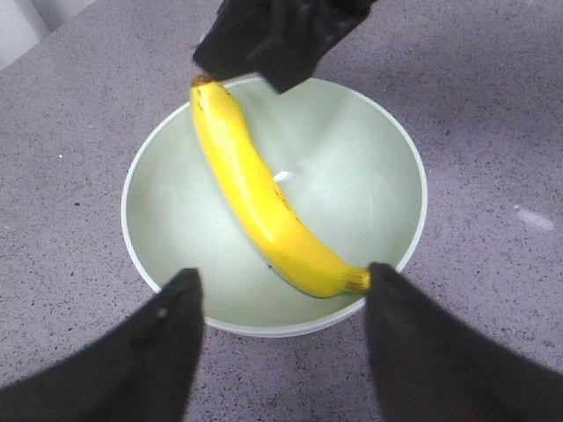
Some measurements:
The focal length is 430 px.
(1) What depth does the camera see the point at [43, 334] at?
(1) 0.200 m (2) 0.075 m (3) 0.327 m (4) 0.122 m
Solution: (3) 0.327 m
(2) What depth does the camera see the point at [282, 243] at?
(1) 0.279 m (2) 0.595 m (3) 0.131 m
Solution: (1) 0.279 m
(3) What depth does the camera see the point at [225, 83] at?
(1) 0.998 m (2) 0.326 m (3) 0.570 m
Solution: (2) 0.326 m
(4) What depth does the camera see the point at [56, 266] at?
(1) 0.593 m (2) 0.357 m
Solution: (2) 0.357 m
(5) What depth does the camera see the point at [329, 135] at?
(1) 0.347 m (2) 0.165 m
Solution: (1) 0.347 m
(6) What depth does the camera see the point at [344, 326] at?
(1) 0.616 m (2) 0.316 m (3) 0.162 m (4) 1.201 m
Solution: (2) 0.316 m
